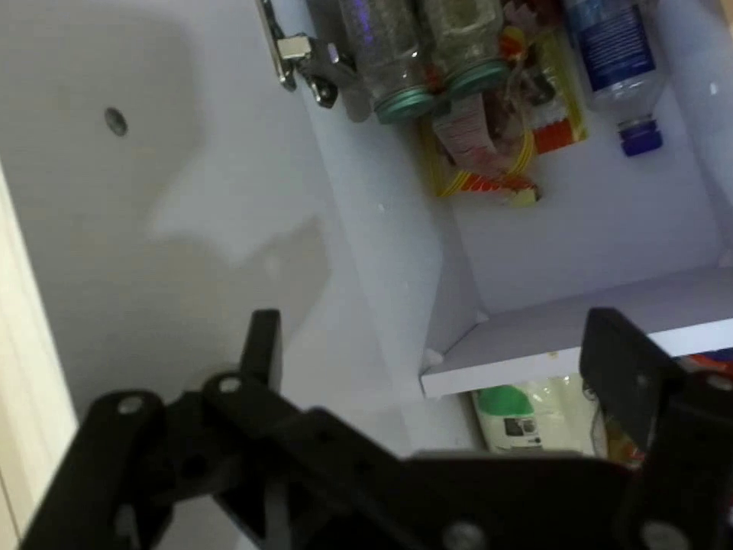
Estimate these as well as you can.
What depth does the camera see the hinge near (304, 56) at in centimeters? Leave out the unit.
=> 34.0
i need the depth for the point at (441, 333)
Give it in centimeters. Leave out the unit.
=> 46.5
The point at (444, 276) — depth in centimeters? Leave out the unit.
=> 51.5
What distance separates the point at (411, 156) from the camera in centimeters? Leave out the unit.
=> 52.6
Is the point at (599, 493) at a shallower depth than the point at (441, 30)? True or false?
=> true
